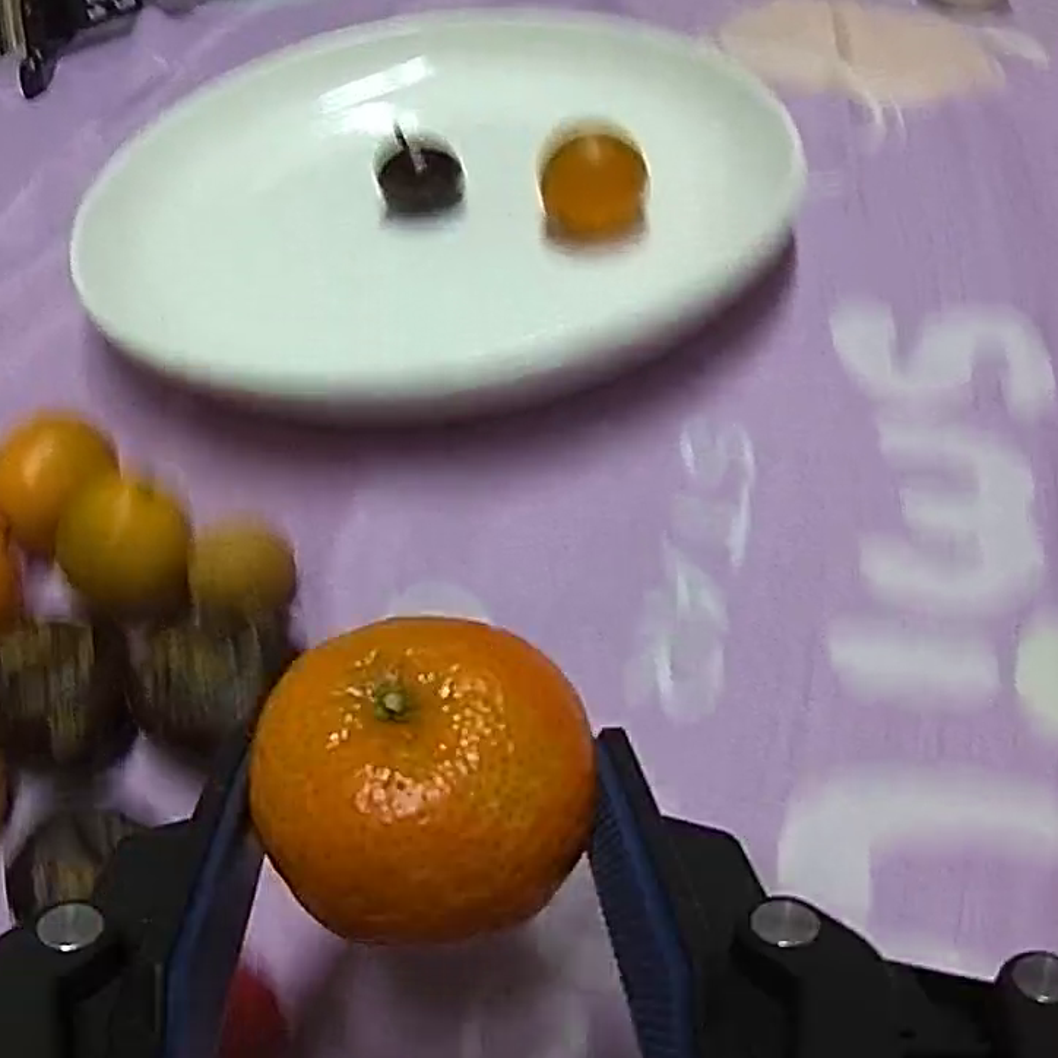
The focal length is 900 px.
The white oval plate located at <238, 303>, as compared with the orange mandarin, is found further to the left in the image.
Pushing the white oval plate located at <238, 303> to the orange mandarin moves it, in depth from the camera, closer
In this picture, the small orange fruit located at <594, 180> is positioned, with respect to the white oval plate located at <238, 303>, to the right.
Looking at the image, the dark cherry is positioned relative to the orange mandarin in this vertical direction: up.
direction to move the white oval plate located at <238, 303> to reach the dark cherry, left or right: right
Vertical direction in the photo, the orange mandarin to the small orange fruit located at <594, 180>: up.
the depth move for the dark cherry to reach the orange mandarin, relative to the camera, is closer
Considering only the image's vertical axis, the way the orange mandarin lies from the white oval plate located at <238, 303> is down.
